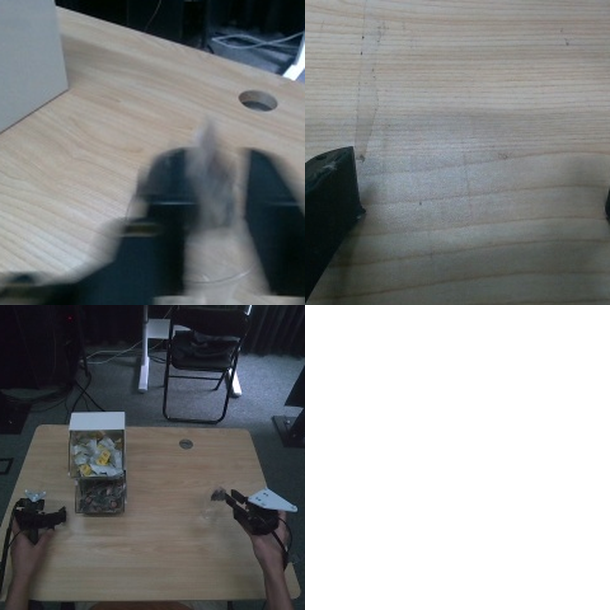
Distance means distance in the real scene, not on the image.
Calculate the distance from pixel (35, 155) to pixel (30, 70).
94 mm.

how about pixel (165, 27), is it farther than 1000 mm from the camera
Yep.

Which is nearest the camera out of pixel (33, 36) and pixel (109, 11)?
Pixel (33, 36).

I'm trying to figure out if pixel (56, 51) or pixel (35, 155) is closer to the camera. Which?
Pixel (35, 155).

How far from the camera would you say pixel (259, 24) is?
2078 mm.

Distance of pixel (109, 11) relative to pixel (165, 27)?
384 mm.

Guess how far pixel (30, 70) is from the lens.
365 mm.

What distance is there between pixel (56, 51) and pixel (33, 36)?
37 mm.

